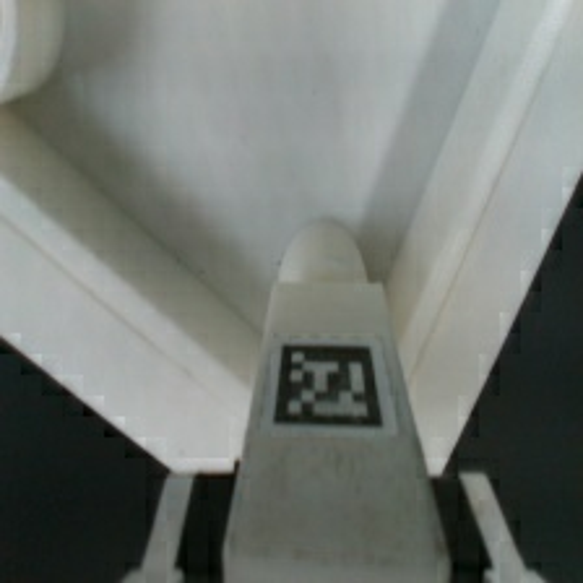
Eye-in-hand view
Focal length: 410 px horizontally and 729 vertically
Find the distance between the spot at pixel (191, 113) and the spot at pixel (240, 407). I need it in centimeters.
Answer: It's about 5.7 centimeters.
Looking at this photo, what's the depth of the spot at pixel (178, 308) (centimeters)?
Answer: Depth: 13.0 centimeters.
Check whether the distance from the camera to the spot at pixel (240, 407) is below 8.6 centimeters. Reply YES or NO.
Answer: NO.
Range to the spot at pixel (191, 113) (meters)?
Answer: Depth: 0.137 meters.
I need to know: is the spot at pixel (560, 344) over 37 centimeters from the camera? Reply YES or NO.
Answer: NO.
